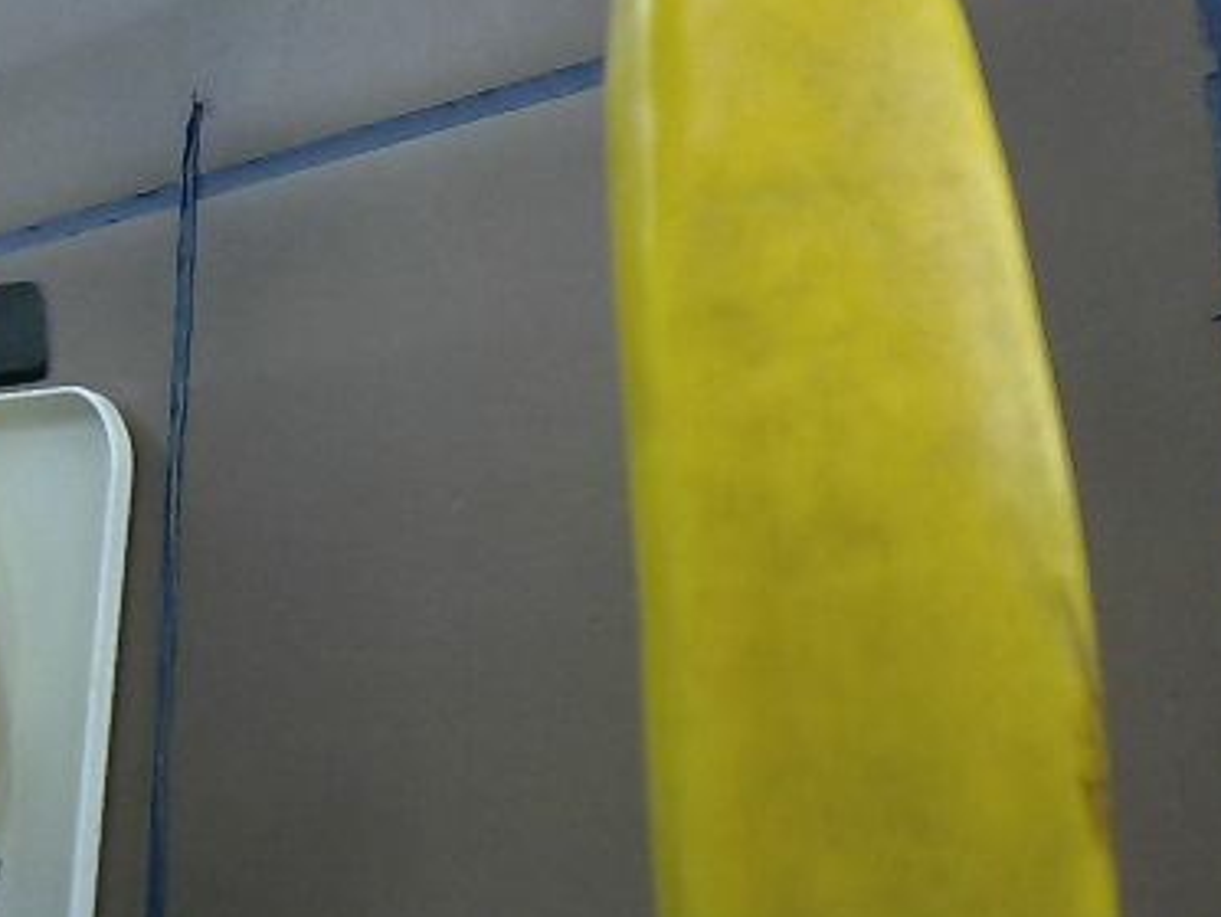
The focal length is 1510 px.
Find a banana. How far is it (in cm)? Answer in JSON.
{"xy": [875, 692], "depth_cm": 11.7}
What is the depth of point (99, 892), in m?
0.559
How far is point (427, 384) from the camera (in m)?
0.516
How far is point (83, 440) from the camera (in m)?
0.606
